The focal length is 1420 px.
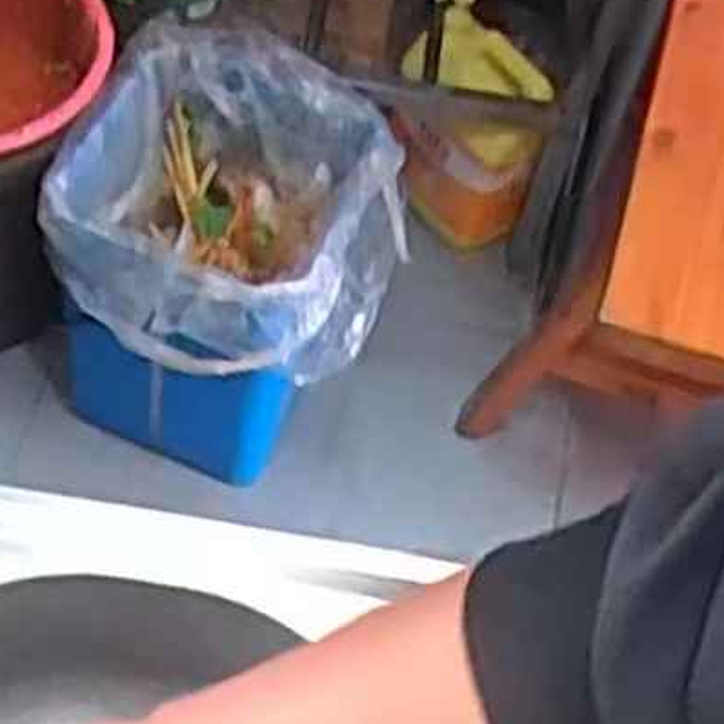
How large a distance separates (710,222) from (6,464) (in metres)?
0.75

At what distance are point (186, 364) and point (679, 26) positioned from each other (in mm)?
629

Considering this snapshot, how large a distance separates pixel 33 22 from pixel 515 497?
2.332ft

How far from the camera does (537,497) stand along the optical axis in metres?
1.54

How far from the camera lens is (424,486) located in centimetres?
154.4

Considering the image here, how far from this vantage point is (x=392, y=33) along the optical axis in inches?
62.92

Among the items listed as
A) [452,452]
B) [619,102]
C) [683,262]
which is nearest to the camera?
[683,262]

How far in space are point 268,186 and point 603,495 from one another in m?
0.47

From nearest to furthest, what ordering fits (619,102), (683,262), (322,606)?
(322,606) → (683,262) → (619,102)

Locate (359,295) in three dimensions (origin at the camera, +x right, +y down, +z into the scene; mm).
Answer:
(-3, -61, 1299)

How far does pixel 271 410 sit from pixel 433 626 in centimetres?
109.4

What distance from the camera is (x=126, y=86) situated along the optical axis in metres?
1.32

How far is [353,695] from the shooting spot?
1.442 feet

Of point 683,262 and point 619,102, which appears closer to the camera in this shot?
point 683,262

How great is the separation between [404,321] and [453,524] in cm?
22.6

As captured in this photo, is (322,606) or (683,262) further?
(683,262)

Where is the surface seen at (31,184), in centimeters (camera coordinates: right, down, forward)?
(-31.1, -16.6, 130.5)

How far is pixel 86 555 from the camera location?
0.69 metres

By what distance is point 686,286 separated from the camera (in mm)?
1317

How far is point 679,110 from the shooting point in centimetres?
156.1

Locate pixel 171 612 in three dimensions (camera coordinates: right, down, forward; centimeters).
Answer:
(-9.4, 12.4, 70.5)

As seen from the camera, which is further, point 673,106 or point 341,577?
point 673,106

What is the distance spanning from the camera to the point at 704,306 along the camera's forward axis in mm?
1323
